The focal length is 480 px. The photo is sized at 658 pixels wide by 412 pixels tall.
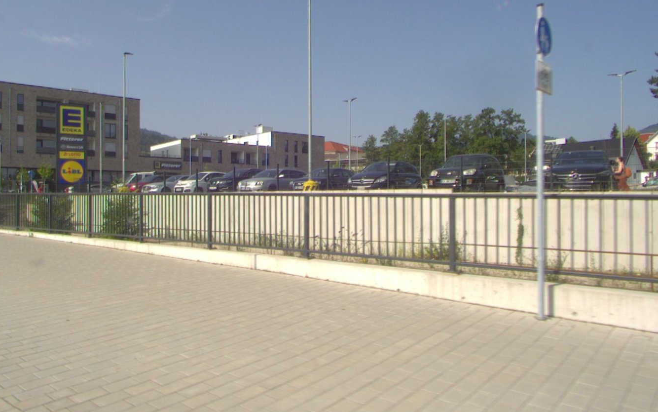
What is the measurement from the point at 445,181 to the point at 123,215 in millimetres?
13612

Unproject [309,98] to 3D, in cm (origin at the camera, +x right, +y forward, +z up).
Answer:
(-84, 1941, 416)

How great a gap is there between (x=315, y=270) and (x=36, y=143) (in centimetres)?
7760

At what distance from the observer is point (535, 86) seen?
5.44 metres

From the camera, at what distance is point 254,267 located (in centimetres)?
842

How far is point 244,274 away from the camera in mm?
7883

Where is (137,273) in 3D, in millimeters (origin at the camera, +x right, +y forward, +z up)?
(-3218, 7886, -1088)

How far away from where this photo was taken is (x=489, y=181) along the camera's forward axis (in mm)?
15114

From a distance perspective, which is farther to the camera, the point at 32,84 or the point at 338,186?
the point at 32,84

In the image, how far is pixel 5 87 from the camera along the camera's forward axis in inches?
2646

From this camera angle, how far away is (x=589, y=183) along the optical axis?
14381mm

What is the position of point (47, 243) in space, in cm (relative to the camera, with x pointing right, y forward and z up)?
(-729, 1191, -94)

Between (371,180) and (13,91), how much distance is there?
234 feet

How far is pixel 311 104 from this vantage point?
19432mm

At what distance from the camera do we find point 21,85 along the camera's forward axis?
68.6 meters

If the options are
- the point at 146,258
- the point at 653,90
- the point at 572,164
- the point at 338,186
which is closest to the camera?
the point at 146,258

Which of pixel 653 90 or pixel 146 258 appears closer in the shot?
pixel 146 258

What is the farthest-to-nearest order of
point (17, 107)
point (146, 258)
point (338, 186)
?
point (17, 107) → point (338, 186) → point (146, 258)

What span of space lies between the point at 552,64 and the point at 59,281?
7168 millimetres

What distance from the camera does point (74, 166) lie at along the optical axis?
131 ft

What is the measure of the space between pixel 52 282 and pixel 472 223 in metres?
12.0

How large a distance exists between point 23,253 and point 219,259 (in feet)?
15.5

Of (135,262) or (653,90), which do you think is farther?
(653,90)
